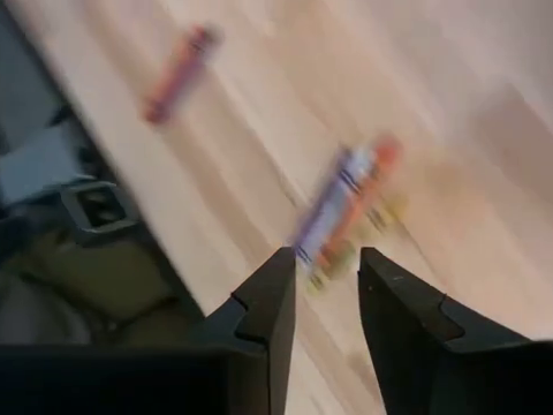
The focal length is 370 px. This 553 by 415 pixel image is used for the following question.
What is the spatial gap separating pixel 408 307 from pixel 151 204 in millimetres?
295

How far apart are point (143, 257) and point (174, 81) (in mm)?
155

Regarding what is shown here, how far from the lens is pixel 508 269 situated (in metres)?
0.19

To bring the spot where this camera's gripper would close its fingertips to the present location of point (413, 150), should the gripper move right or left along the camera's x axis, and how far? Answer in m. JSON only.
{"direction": "right", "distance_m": 0.061}

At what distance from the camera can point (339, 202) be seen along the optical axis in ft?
0.76

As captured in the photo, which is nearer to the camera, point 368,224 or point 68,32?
point 368,224

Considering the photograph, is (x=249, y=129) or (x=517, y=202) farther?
(x=249, y=129)

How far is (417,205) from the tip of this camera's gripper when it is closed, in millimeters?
125

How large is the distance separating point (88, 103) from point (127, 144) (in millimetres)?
63

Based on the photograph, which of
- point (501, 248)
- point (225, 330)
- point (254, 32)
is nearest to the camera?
point (225, 330)

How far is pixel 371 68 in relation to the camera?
21.2 cm

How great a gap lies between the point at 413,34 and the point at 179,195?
209 mm

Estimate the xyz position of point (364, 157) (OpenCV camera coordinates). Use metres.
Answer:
(0.053, -0.030, 0.222)

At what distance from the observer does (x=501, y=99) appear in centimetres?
18.1

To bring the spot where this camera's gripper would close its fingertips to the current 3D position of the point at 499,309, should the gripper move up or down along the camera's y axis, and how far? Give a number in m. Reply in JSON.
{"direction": "down", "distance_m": 0.038}

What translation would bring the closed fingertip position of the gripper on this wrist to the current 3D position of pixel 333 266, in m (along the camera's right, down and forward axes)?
(0.021, 0.020, 0.135)

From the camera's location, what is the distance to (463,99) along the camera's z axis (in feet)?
0.62

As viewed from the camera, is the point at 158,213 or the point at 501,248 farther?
the point at 158,213

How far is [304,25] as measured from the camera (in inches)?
9.02

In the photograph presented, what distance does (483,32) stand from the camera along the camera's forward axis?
7.08 inches

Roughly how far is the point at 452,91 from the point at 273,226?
0.14 m

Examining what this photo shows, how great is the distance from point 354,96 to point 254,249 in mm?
131

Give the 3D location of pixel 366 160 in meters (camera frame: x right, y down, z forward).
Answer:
(0.054, -0.028, 0.222)

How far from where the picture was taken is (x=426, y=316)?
6.6cm

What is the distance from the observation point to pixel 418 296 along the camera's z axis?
74mm

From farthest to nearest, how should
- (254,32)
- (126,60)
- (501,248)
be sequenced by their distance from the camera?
(126,60) > (254,32) > (501,248)

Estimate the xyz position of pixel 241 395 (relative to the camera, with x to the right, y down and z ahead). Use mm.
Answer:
(-3, 19, 38)
